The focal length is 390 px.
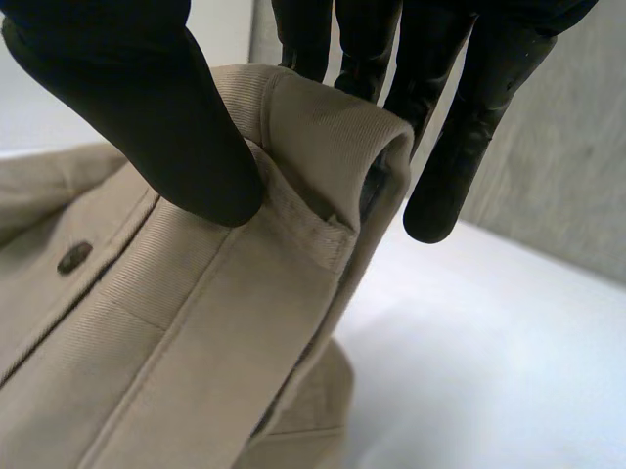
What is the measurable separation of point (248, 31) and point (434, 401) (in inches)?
31.56

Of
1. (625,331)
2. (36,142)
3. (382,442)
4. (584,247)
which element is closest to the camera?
(382,442)

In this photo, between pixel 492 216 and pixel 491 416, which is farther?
pixel 492 216

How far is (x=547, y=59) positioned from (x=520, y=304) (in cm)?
32.3

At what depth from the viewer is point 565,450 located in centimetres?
26.1

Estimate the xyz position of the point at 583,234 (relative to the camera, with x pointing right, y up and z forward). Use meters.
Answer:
(0.369, -0.005, 0.514)

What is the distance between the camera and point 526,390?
1.004 feet

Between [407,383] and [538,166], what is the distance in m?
0.396

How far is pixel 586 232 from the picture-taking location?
511 mm

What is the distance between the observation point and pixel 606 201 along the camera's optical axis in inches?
19.24

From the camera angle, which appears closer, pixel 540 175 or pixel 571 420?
pixel 571 420

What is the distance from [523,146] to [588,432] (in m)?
0.385

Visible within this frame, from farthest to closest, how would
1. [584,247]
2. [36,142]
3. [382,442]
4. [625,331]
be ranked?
[36,142], [584,247], [625,331], [382,442]

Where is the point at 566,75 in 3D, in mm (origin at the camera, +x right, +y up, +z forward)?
(327, 198, 485)

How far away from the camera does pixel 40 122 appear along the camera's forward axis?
659mm

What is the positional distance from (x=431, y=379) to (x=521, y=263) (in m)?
0.290

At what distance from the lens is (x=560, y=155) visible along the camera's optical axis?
511 millimetres

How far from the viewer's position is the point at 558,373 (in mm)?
329

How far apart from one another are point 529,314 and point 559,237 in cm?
19.1

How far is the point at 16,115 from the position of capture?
0.632 metres

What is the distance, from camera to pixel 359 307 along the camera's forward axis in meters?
0.378

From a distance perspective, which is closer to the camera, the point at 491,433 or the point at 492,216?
the point at 491,433

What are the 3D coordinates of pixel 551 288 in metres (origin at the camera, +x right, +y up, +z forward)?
(0.293, -0.070, 0.463)
